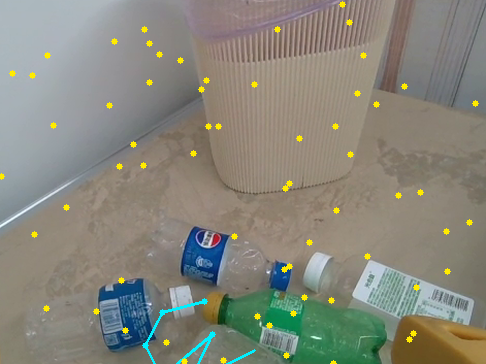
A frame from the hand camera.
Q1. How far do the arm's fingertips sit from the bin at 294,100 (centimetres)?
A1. 41

